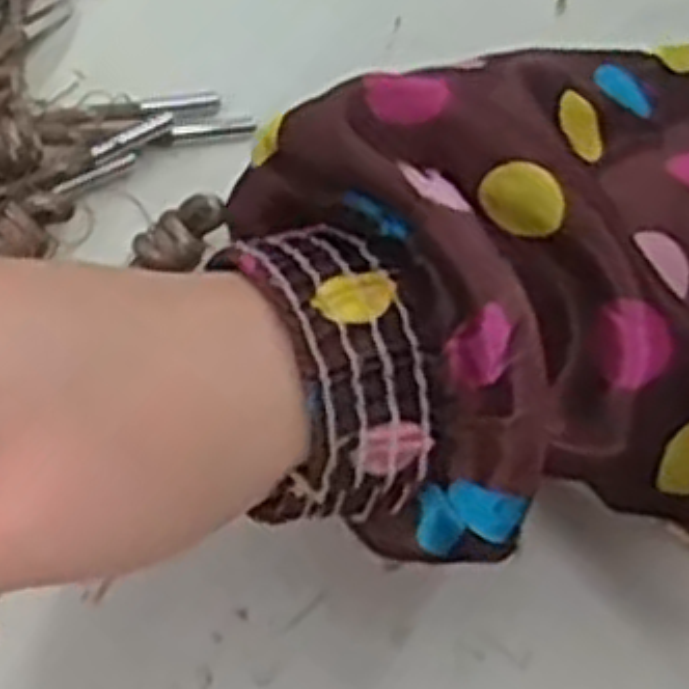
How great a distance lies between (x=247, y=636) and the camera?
326mm

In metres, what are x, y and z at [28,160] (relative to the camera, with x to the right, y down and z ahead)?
(-0.085, -0.049, 0.348)

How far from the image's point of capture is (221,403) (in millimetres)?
233

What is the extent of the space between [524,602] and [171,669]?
85mm

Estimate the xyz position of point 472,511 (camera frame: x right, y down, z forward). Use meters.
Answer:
(0.024, 0.031, 0.266)

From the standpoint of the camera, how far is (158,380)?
0.231 metres

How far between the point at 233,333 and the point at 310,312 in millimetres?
15

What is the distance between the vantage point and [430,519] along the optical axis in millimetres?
273

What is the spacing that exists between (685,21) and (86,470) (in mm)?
273

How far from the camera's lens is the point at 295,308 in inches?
9.53

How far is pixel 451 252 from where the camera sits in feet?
0.794

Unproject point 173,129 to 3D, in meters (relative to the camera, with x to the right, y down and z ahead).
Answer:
(-0.048, -0.060, 0.369)

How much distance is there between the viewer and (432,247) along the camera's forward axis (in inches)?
9.64

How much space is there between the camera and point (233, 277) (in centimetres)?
25.0

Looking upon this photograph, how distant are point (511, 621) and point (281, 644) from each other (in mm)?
55

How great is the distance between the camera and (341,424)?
9.63 inches
